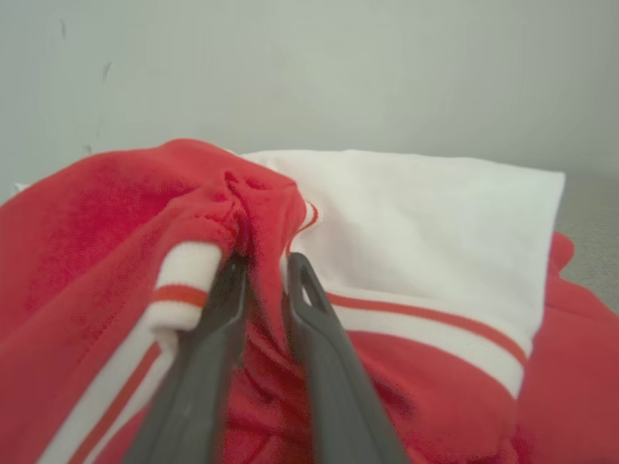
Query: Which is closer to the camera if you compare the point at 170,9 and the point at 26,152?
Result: point at 170,9
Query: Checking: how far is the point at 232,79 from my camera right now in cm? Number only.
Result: 34.6
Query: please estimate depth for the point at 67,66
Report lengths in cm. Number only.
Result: 30.1
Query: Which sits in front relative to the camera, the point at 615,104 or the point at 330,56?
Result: point at 330,56
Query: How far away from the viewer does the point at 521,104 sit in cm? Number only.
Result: 43.8
